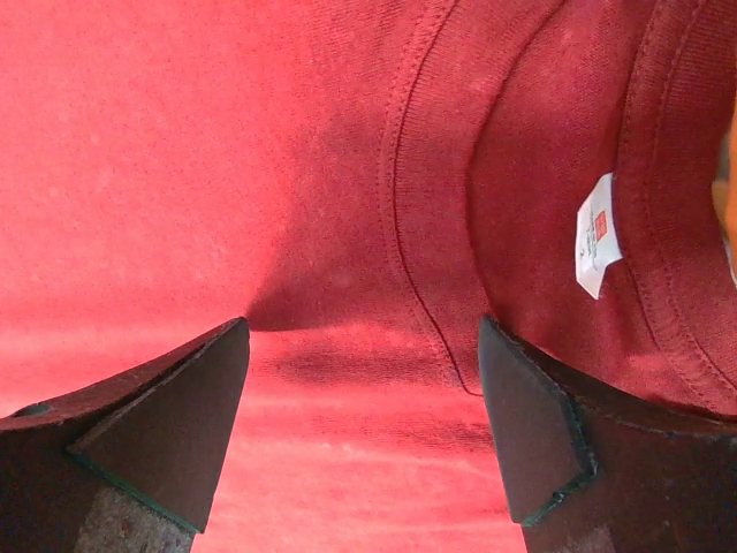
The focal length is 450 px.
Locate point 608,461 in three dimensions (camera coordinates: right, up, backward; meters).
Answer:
(0.033, -0.027, -0.064)

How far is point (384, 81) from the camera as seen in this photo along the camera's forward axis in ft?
0.384

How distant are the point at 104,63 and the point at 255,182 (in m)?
0.050

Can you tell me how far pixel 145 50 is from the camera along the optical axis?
11.9 cm

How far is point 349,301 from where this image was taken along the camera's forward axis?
152mm

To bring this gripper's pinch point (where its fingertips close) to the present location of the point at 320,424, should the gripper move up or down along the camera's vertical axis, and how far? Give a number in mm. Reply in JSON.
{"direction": "down", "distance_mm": 42}

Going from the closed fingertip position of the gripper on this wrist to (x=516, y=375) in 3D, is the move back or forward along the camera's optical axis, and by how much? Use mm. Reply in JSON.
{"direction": "back", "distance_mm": 42}

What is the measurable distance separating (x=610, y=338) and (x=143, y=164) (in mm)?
157

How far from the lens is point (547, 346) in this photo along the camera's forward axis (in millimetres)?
152

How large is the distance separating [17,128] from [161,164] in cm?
4.4

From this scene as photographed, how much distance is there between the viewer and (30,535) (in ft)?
0.201

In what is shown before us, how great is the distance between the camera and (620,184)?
0.405 ft

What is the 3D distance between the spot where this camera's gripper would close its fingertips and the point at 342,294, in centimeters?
1.3

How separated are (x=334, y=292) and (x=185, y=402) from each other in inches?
2.42

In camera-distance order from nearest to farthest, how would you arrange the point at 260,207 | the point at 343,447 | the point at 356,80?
the point at 356,80, the point at 260,207, the point at 343,447

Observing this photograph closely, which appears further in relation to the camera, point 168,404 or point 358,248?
point 358,248

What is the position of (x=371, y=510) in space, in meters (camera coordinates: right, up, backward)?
(-0.003, -0.109, -0.207)

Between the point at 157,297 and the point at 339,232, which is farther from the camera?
the point at 157,297

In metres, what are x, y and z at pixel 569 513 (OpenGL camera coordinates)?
(0.033, -0.041, -0.078)

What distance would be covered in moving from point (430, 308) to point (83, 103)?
0.393 feet

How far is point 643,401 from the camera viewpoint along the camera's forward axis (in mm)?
80

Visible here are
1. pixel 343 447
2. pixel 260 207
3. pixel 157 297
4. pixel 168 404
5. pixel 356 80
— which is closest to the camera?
pixel 168 404

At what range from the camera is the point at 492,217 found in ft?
0.433

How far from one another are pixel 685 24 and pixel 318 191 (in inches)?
3.91

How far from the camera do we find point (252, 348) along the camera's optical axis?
16.6 centimetres

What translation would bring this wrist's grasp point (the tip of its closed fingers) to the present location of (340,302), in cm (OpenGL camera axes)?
(-0.7, 0.9, -0.3)

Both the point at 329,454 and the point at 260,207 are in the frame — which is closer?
the point at 260,207
